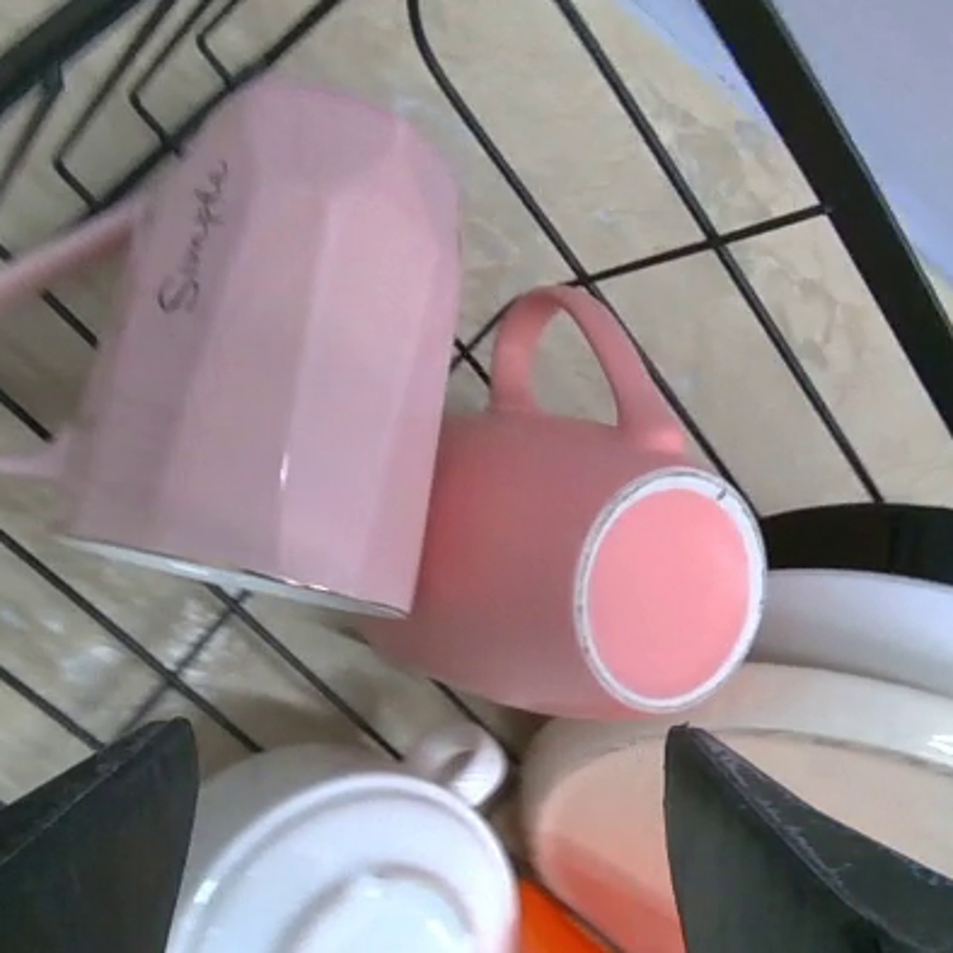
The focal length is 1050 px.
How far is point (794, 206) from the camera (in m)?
0.424
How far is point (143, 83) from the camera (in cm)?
28.7
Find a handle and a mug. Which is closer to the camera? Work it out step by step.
Handle: at (647, 419), depth ≈ 24.6 cm
Mug: at (240, 463), depth ≈ 20.8 cm
Depths: 20.8 < 24.6
Answer: mug
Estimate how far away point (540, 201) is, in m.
0.361
